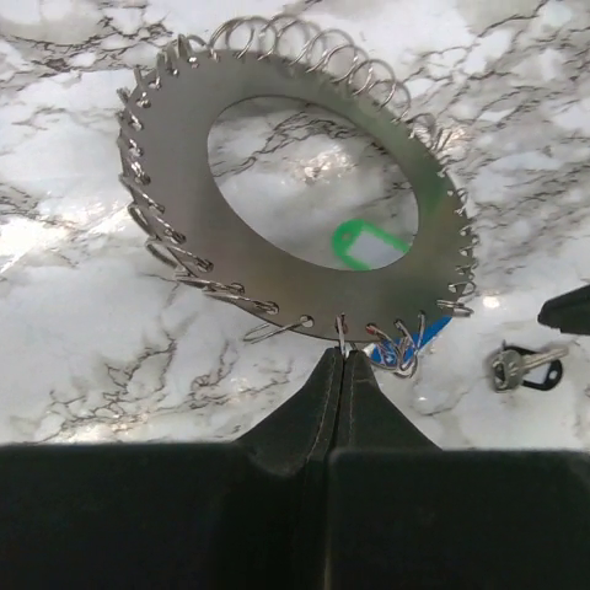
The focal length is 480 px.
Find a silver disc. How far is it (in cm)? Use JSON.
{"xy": [184, 212], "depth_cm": 14.4}
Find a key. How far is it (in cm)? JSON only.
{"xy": [513, 365], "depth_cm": 27.6}
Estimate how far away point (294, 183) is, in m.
0.23
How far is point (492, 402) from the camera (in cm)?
28.0
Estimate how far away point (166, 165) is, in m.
0.15
